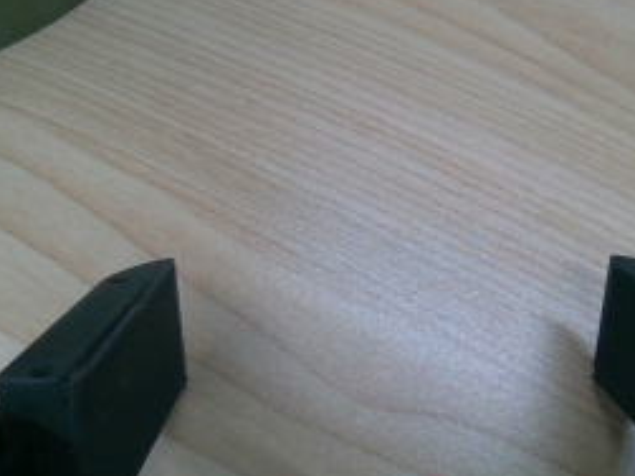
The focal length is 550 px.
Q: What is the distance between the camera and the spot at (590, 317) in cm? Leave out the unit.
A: 10.5
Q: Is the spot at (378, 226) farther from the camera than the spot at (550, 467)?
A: Yes.
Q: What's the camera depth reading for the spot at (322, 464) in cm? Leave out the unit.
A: 9.4
